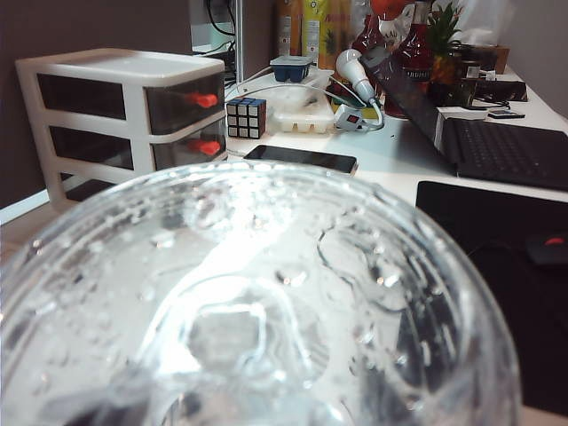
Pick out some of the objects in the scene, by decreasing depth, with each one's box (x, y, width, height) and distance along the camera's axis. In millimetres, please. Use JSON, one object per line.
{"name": "red glass bottle", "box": [351, 14, 35, 84], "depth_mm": 979}
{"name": "black smartphone", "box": [488, 110, 37, 9], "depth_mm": 907}
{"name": "pineapple", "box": [427, 2, 35, 83], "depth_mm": 897}
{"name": "white light bulb", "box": [335, 49, 40, 53], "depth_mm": 873}
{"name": "red glass bottle", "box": [384, 0, 49, 118], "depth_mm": 835}
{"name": "blue plastic container", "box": [270, 56, 42, 27], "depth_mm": 756}
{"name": "rubik's cube", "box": [226, 98, 40, 40], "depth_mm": 691}
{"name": "black laptop", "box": [359, 47, 209, 143], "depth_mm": 656}
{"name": "black smartphone", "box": [244, 145, 113, 29], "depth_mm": 588}
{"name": "black mouse pad", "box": [416, 181, 152, 235], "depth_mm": 446}
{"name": "black computer mouse", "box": [525, 233, 43, 34], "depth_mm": 384}
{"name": "white plastic drawer unit", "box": [16, 49, 210, 160], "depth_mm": 376}

